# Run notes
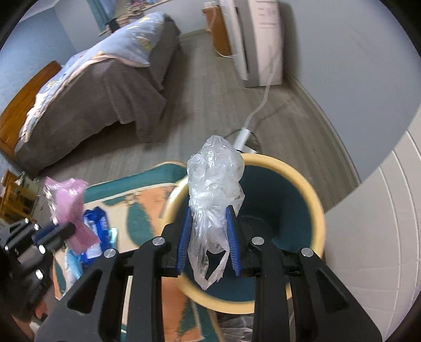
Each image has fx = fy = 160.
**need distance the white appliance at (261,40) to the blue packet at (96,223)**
Estimated: 967 millimetres.

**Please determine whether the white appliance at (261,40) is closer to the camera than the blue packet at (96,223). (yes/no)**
no

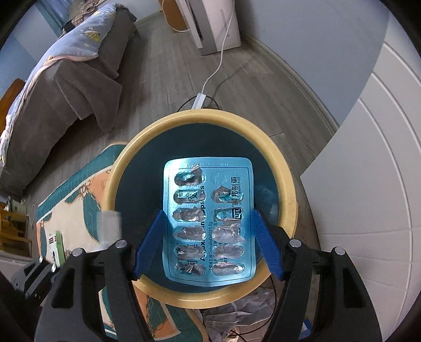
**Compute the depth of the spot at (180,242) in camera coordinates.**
It's roughly 105 millimetres from the lens.

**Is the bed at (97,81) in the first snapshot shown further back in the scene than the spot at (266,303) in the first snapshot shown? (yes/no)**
yes

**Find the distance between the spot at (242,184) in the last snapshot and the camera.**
It's about 116 millimetres away.

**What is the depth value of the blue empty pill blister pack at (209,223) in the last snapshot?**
Its depth is about 107 millimetres.

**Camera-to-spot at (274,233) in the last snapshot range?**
Looks like 83 millimetres.

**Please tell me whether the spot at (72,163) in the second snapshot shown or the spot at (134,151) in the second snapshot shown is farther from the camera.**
Farther: the spot at (72,163) in the second snapshot shown

